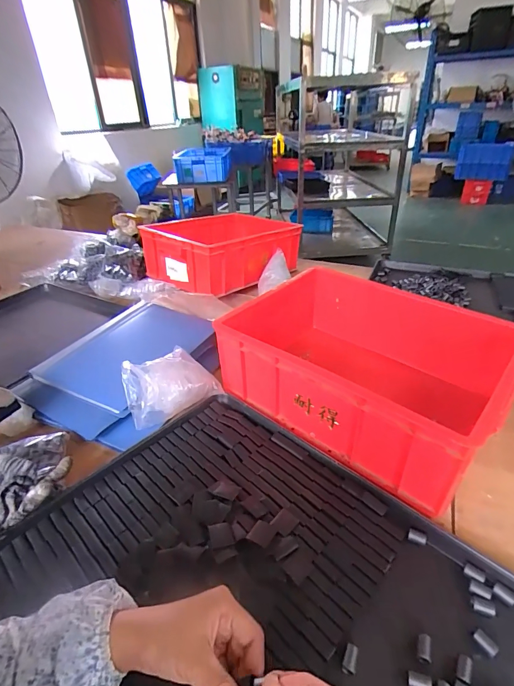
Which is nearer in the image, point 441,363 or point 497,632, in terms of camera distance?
point 497,632

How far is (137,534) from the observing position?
45.8 centimetres

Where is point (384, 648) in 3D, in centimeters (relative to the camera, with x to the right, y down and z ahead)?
(12.2, 29.1, 35.5)

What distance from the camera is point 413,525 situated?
1.503ft

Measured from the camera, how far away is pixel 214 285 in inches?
38.45

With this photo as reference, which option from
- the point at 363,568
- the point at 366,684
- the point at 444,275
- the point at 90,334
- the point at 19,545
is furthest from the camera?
the point at 444,275

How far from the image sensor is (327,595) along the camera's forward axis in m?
0.395

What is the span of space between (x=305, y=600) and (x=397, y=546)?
128 mm

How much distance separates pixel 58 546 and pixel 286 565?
0.277 m

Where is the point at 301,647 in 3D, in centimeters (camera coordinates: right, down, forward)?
(4.2, 29.2, 35.8)

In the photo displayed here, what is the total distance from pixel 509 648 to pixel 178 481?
40.2cm

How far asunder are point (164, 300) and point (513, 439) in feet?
2.523

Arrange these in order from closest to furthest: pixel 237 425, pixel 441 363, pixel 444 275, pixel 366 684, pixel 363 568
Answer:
pixel 366 684 < pixel 363 568 < pixel 237 425 < pixel 441 363 < pixel 444 275

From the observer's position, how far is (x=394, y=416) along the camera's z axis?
0.444 meters

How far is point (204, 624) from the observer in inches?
12.57

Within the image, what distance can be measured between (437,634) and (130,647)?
0.937ft

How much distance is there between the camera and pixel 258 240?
40.47 inches

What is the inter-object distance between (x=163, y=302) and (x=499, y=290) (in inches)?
35.37

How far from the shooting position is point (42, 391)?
27.07 inches

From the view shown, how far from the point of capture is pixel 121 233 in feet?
4.408

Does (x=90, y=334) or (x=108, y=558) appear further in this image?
(x=90, y=334)

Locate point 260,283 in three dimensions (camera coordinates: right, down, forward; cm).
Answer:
(1.0, -16.0, 100.8)
